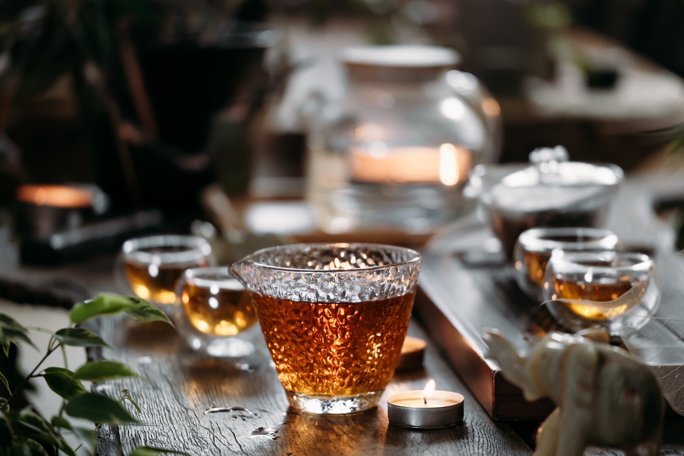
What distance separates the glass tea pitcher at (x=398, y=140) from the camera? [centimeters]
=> 97.2cm.
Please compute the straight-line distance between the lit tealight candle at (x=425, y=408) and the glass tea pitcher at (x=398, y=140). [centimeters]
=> 43.5cm.
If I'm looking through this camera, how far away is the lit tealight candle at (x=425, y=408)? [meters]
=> 0.569m.
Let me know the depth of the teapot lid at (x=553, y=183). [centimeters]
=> 78.1cm.
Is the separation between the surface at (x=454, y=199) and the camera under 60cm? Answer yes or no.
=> No.
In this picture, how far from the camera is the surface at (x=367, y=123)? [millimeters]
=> 981mm.
